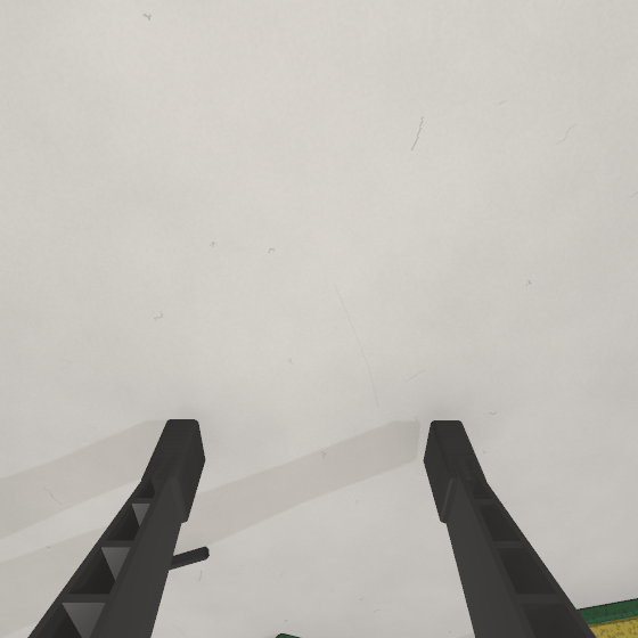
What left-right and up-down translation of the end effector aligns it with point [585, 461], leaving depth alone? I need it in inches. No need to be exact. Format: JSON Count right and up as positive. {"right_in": 4, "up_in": -1}
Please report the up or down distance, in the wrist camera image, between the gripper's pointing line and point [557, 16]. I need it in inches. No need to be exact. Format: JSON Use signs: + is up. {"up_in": 4}
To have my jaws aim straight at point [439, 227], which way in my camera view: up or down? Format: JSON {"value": "up"}
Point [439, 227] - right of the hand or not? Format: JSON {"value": true}
